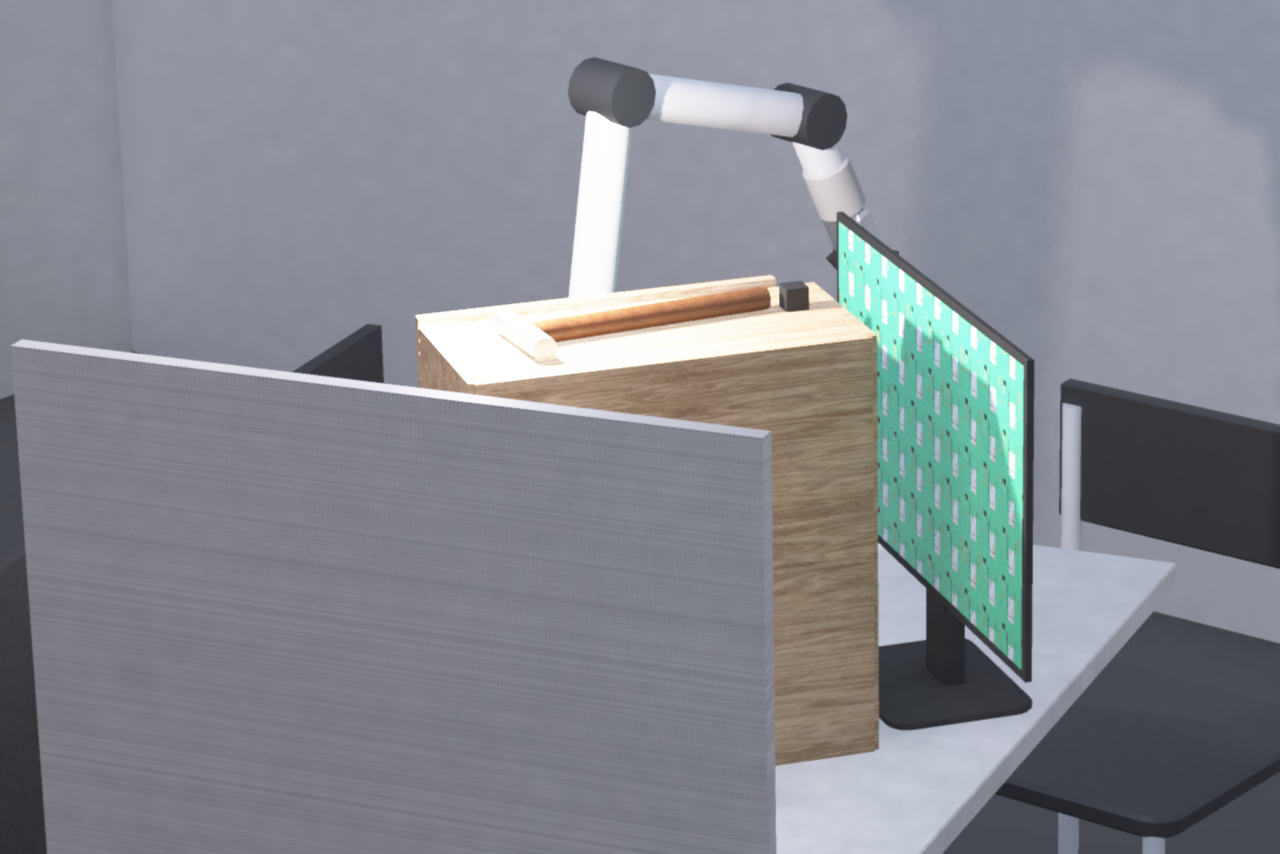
> how far is the block at column 794, row 296 from the hammer at column 623, row 319 in real life
A rough figure will do. Reply in plain English.
My estimate is 0.2 m.
> Give me the depth of the hammer at column 623, row 319. A rough figure will do. Reply in plain English.
It's 4.6 m away.
> what depth is the block at column 794, row 296 at
A rough figure will do. Reply in plain English.
About 4.7 m from the camera.
> What's the camera depth reading for the monitor at column 948, row 487? A rough figure will do. Reply in plain English.
It's roughly 4.8 m from the lens.
> Work out how far the point at column 774, row 143 is from the camera's viewpoint. A rough figure will do. Reply in plain English.
Roughly 7.7 m from the viewpoint.
> Next: the point at column 485, row 372 or the point at column 647, row 143, which is closer to the camera? Reply in plain English.
the point at column 485, row 372
> Estimate the camera's range to the point at column 578, row 95. A rough figure will do. Reply in plain English.
5.1 m.
